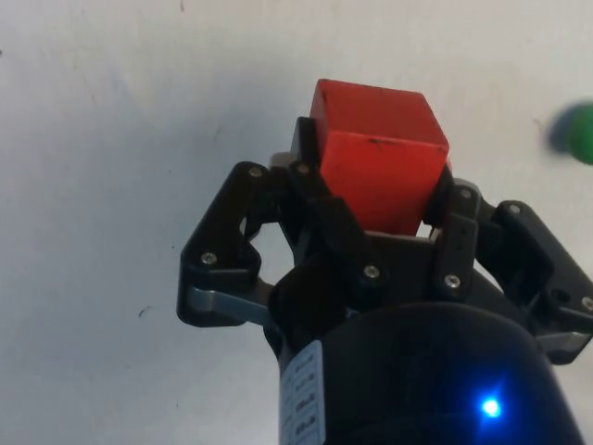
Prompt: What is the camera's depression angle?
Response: 55°

